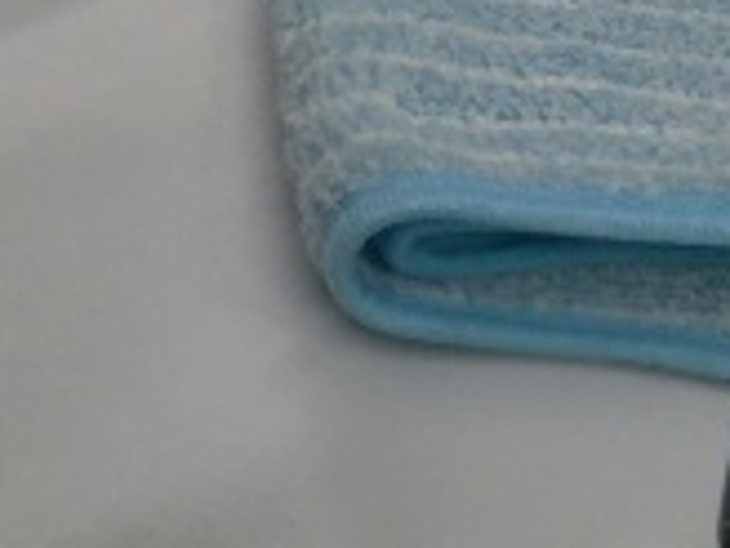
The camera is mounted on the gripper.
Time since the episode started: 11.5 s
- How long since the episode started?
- 11.5 seconds
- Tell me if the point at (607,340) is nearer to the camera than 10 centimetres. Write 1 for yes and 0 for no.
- 0
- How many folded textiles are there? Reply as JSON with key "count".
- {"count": 1}
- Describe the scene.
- A folded, striped fabric item with bright blue edging lies on a plain pale grey surface. It extends out of view on the right, and a small part of something dark shows at the lower right edge. The image is somewhat blurry.
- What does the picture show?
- It shows a blurry close-up of the corner of a folded textile on a light surface.
